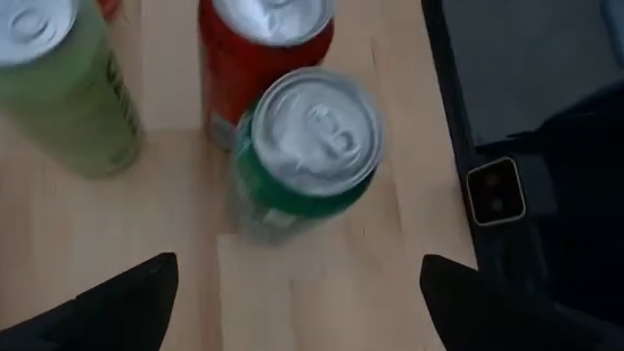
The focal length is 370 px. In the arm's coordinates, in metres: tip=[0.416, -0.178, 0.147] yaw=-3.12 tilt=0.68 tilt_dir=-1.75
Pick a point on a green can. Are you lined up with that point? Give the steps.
Green can: pixel (310, 144)
Where the gripper would land if lowered vertically: (251, 303)
Error right in the picture ≈ 0.008 m
Error up in the picture ≈ 0.051 m
Picture right, in the arm's axes = (cos(yaw), sin(yaw)) = (cos(-3.12), sin(-3.12)) = (-1.000, -0.022)
Picture up, in the arm's axes = (-sin(yaw), cos(yaw)) = (0.022, -1.000)
Move = error right × picture right + error up × picture up = 0.008 × (-1.000, -0.022) + 0.051 × (0.022, -1.000) = (-0.007, -0.051) m
Goal = tip + move = (0.416, -0.178) + (-0.007, -0.051) = (0.409, -0.229) m
Length of the move = √((-0.007)² + (-0.051)²) = 0.051 m
Lined up (within 0.02 m)? 0.051 ≥ 0.02, so no
